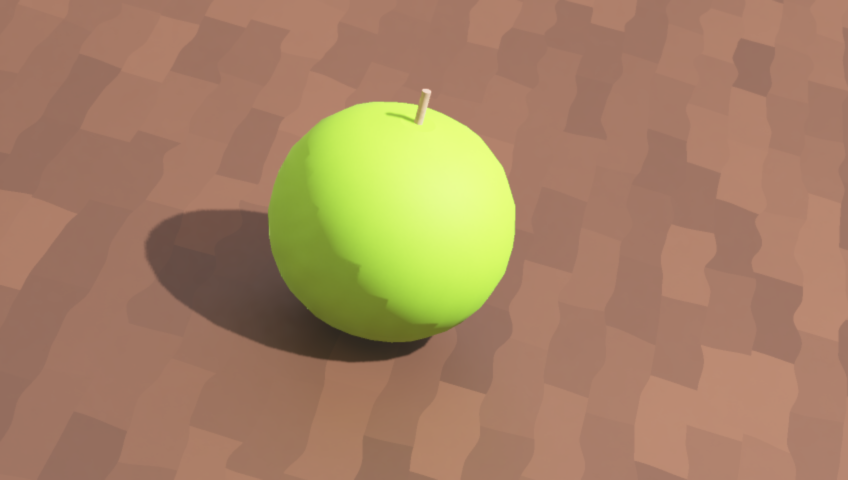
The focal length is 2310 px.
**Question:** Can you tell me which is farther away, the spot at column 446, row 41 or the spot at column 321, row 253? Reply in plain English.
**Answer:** Of the spot at column 446, row 41 and the spot at column 321, row 253, the one with the larger depth is the spot at column 446, row 41.

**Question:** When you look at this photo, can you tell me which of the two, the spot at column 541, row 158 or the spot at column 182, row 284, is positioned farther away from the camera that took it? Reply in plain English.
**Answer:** Out of the spot at column 541, row 158 and the spot at column 182, row 284, the one further from the camera is the spot at column 541, row 158.

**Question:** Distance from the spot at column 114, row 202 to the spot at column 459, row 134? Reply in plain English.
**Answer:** A straight line from the spot at column 459, row 134 to the spot at column 114, row 202 would be 11.6 cm long.

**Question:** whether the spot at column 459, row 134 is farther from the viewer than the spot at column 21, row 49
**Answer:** No

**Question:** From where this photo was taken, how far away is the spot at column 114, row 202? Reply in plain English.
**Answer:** The camera sees the spot at column 114, row 202 at a depth of 69.5 cm.

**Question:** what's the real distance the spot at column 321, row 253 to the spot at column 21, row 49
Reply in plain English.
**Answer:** Straight-line distance, the spot at column 321, row 253 to the spot at column 21, row 49: 18.4 cm.

